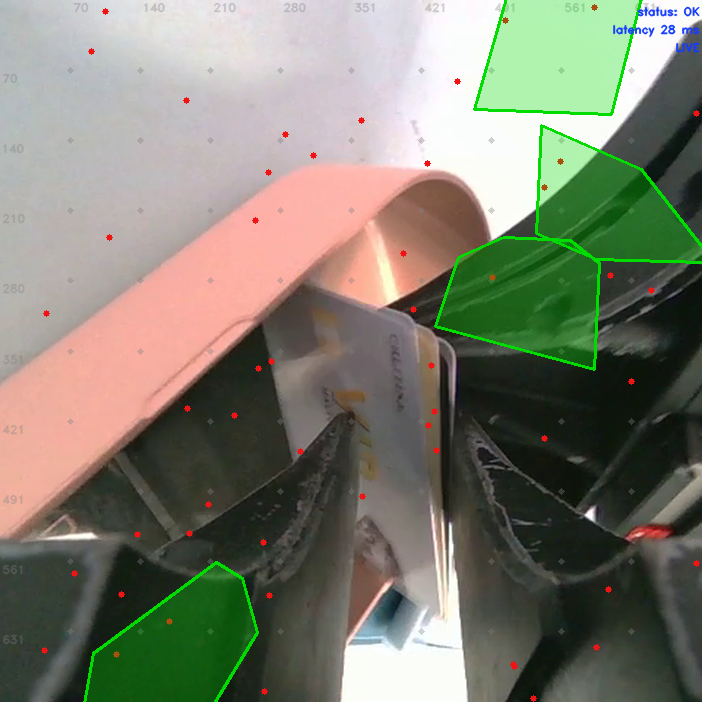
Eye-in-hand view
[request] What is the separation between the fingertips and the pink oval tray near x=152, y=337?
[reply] Looks like 6.1 cm.
